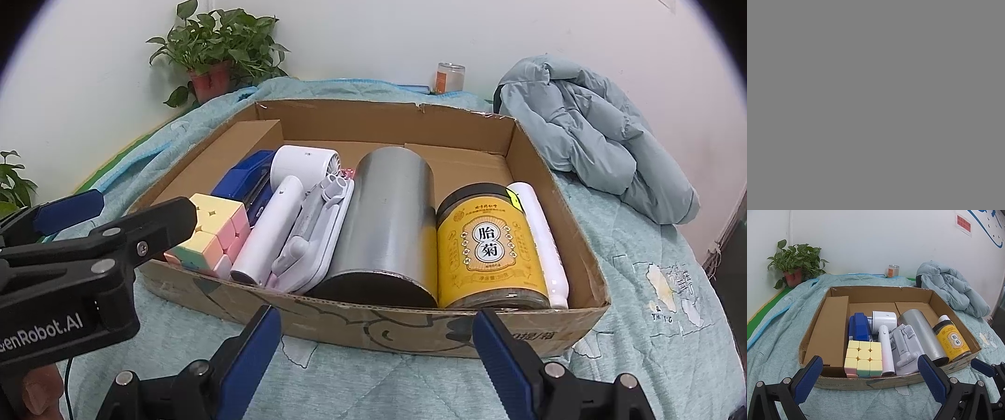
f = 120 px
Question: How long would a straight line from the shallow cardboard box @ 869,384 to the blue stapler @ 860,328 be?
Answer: It comes to 11.5 cm.

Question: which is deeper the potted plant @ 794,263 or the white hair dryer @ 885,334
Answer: The potted plant is the farther one.

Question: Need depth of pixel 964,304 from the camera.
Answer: 47.2 cm.

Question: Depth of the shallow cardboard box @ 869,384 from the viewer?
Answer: Approximately 18.0 cm.

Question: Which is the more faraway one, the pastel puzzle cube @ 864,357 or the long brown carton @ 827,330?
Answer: The long brown carton is the farther one.

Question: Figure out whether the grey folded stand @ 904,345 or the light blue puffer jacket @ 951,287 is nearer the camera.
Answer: Closer: the grey folded stand

